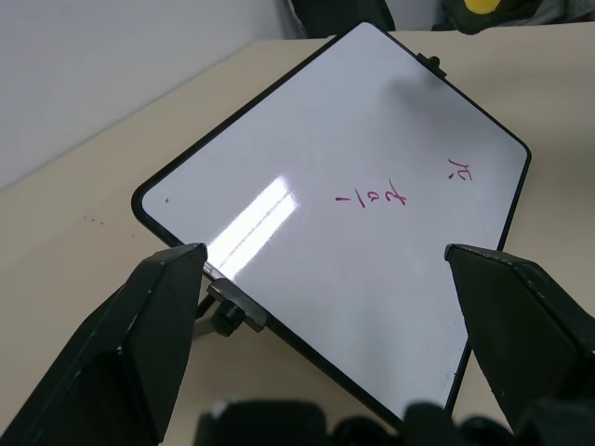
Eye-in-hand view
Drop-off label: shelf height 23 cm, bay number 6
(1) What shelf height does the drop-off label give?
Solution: The shelf height is 23 cm.
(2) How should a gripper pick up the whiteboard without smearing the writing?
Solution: Hold it by its edges.
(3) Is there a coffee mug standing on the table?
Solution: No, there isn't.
(4) Need the closer of the point at (398, 184) and the small black knob at pixel (227, 314) to the camera. Format: JSON
Solution: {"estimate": "small black knob at pixel (227, 314)"}
(5) Which of the point at (67, 163) and the point at (243, 192) is at the front, depth-wise? Format: JSON
Solution: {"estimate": "point at (243, 192)"}
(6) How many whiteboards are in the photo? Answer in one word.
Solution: One
